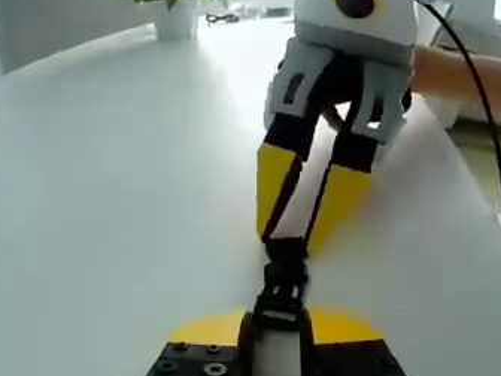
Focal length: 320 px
From the camera, how far is the black plastic buckle, in centimetres? Answer in JSON. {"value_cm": 12}
Estimate the black plastic buckle's real width, not how big it looks in the image. Answer in centimetres. Answer in JSON. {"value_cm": 2}
